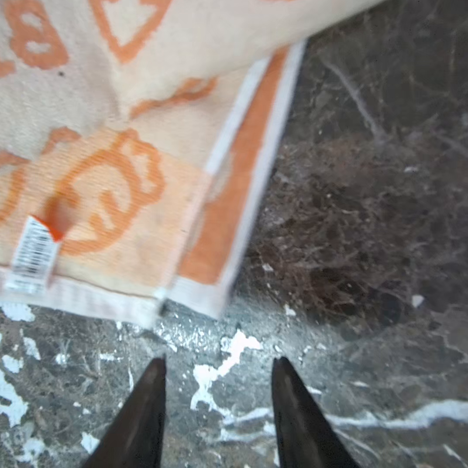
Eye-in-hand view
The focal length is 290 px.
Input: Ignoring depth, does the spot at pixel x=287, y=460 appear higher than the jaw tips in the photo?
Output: No.
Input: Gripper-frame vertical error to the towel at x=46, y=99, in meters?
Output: Up: 0.071 m.
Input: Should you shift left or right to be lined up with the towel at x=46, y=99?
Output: Left.
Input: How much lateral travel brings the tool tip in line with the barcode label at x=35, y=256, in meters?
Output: Left: 0.092 m.
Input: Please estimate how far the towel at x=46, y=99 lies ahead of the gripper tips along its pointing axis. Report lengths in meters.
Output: 0.056 m.
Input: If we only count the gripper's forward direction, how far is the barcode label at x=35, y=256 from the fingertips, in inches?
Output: 2.5 in.
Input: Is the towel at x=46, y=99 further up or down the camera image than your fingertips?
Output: Up.
